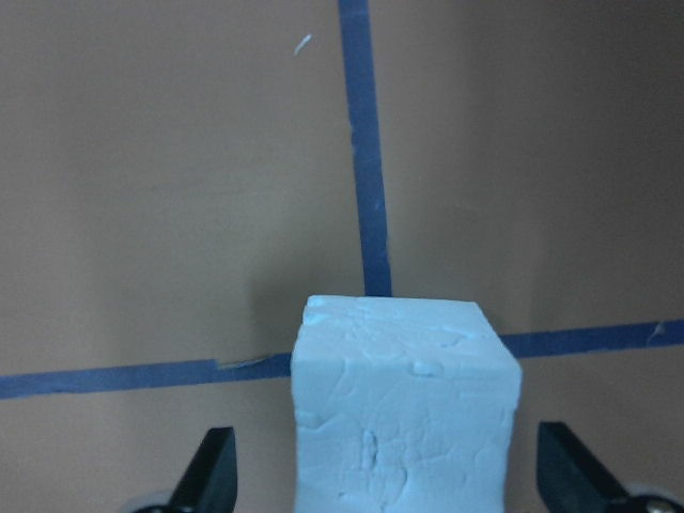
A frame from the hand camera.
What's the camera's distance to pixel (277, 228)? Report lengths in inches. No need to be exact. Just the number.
7
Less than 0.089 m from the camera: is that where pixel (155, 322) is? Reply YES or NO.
NO.
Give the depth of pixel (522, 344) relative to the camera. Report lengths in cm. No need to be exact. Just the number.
19
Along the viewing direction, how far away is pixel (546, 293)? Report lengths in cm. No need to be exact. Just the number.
18
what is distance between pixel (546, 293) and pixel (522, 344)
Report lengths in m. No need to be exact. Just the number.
0.02
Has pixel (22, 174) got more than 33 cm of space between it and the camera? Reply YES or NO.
NO.
